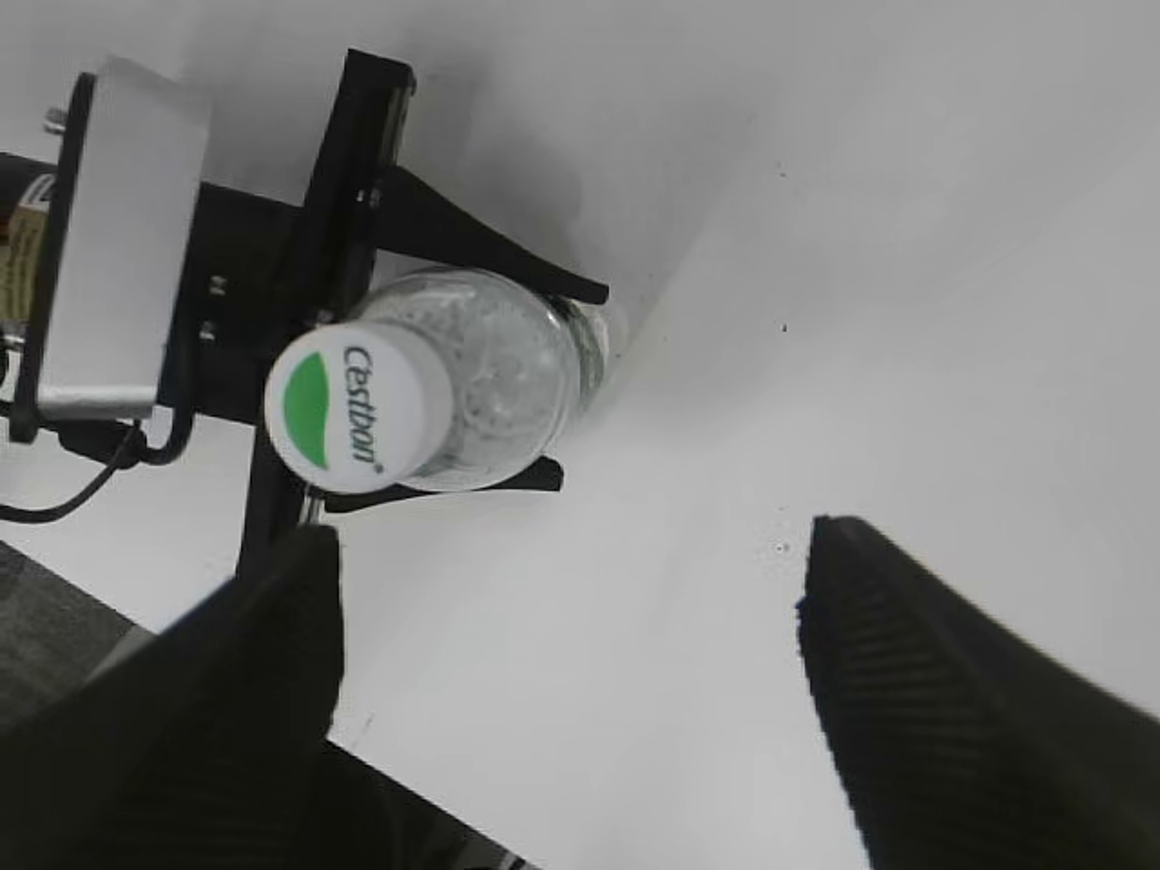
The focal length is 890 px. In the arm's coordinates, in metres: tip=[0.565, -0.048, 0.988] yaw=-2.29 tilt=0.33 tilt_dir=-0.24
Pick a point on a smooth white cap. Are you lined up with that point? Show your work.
Smooth white cap: pixel (350, 410)
Spot straight below the gripper: (653, 393)
Offset right in the picture ≈ -0.046 m
Offset up in the picture ≈ 0.019 m
Picture right, in the arm's axes = (cos(yaw), sin(yaw)) = (cos(-2.29), sin(-2.29)) = (-0.659, -0.752)
Picture up, in the arm's axes = (-sin(yaw), cos(yaw)) = (0.752, -0.659)
Move = offset right × picture right + offset up × picture up = -0.046 × (-0.659, -0.752) + 0.019 × (0.752, -0.659) = (0.045, 0.022) m
New position = tip + move = (0.565, -0.048) + (0.045, 0.022) = (0.610, -0.026) m
Distance to move = √(0.045² + 0.022²) = 0.050 m
Lined up (within 0.02 m)? 0.050 ≥ 0.02, so no
